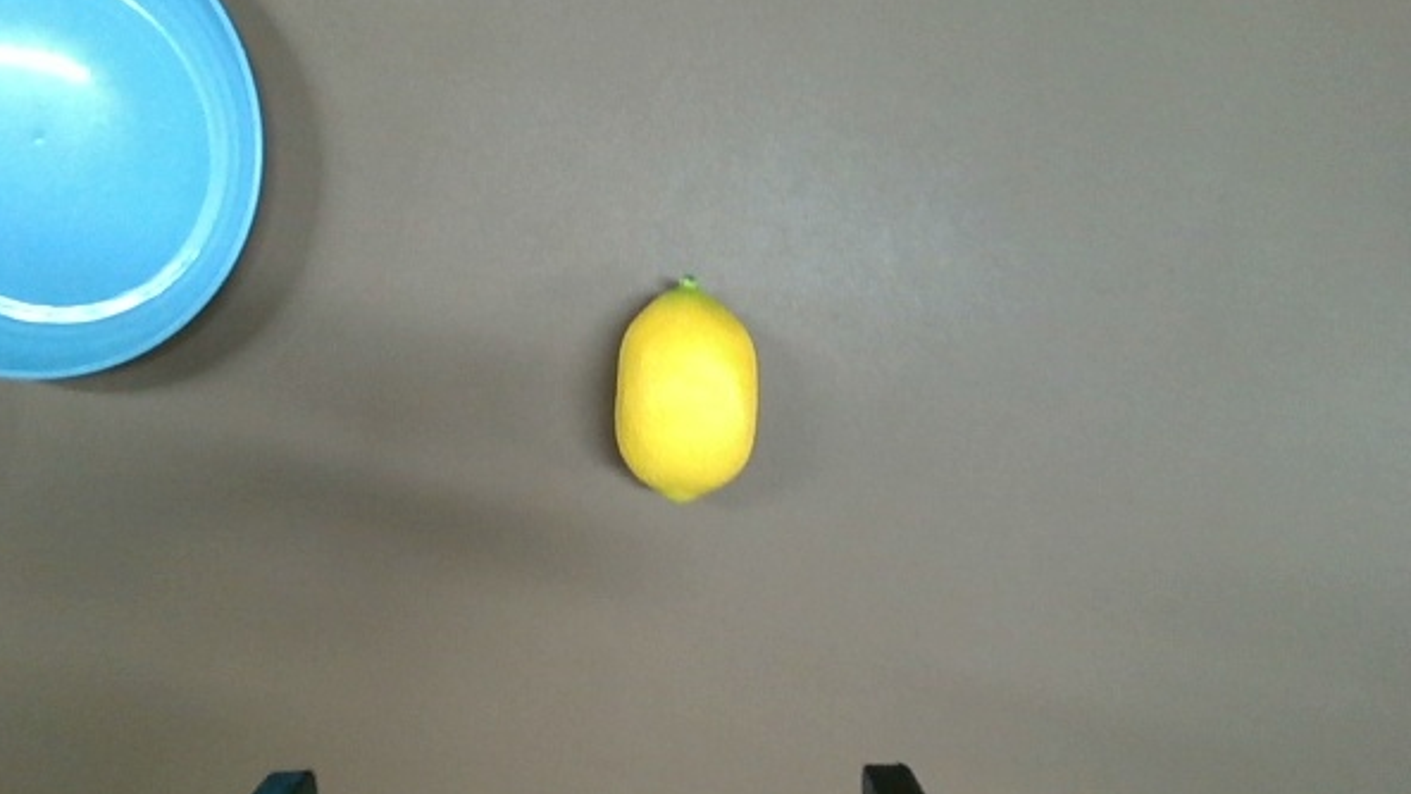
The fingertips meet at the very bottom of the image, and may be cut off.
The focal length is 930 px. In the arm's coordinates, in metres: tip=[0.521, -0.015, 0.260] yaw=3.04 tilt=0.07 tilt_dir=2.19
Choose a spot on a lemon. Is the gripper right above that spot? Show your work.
Lemon: at (687, 368)
Where the gripper would land: (598, 477)
Gap right in the picture ≈ 0.036 m
Gap up in the picture ≈ 0.055 m
Picture right, in the arm's axes = (cos(yaw), sin(yaw)) = (cos(3.04), sin(3.04)) = (-0.995, 0.101)
Picture up, in the arm's axes = (-sin(yaw), cos(yaw)) = (-0.101, -0.995)
Move = gap right × picture right + gap up × picture up = 0.036 × (-0.995, 0.101) + 0.055 × (-0.101, -0.995) = (-0.041, -0.051) m
Target = tip + move = (0.521, -0.015) + (-0.041, -0.051) = (0.480, -0.066) m
Distance to move = √((-0.041)² + (-0.051)²) = 0.065 m
Lined up (within 0.02 m)? 0.065 ≥ 0.02, so no
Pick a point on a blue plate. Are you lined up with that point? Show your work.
Blue plate: at (72, 110)
Where the gripper would land: (598, 477)
Gap right in the picture ≈ -0.216 m
Gap up in the picture ≈ 0.162 m
Picture right, in the arm's axes = (cos(yaw), sin(yaw)) = (cos(3.04), sin(3.04)) = (-0.995, 0.101)
Picture up, in the arm's axes = (-sin(yaw), cos(yaw)) = (-0.101, -0.995)
Move = gap right × picture right + gap up × picture up = -0.216 × (-0.995, 0.101) + 0.162 × (-0.101, -0.995) = (0.199, -0.183) m
Target = tip + move = (0.521, -0.015) + (0.199, -0.183) = (0.720, -0.198) m
Distance to move = √(0.199² + (-0.183)²) = 0.270 m
Lined up (within 0.02 m)? 0.270 ≥ 0.02, so no
